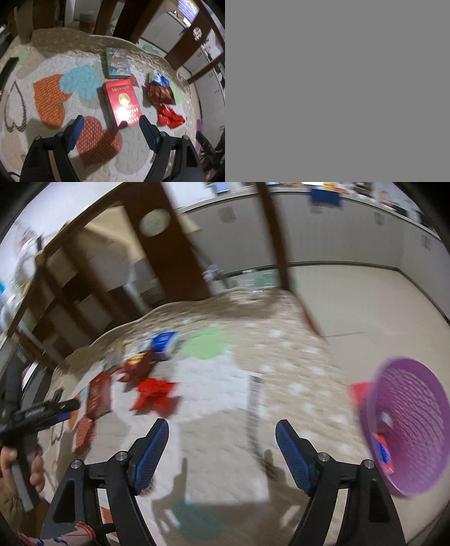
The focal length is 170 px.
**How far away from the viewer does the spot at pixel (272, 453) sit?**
14.9 cm

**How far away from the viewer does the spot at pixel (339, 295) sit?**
85.8 cm

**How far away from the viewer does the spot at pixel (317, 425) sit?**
14.6 cm

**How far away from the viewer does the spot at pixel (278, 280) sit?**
26.2 cm

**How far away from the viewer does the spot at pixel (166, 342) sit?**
27.4 cm

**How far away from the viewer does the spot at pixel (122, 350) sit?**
35.0 cm

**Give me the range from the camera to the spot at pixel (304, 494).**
11.3 cm

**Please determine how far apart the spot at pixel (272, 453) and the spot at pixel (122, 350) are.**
36.8 cm

